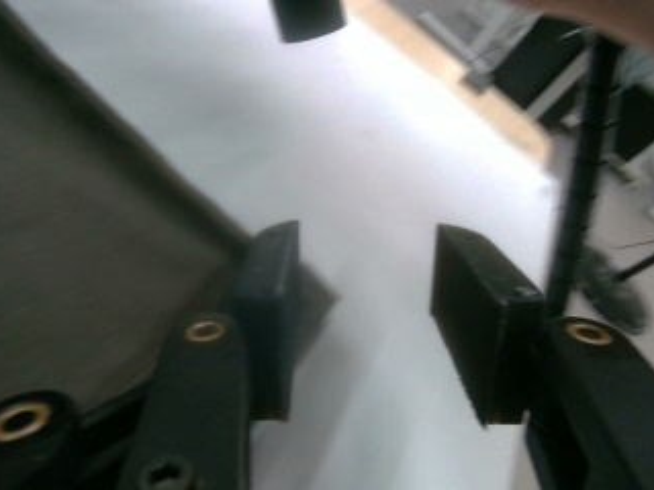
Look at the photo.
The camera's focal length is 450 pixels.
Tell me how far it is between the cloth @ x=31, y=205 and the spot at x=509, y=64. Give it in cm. ~243.5 cm
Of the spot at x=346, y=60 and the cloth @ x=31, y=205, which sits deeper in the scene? the spot at x=346, y=60
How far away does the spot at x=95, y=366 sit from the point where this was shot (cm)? ~9.2 cm
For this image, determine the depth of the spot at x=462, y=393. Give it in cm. ~13.7 cm
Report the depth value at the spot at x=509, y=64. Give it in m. ~2.164 m
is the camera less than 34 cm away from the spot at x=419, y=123 yep
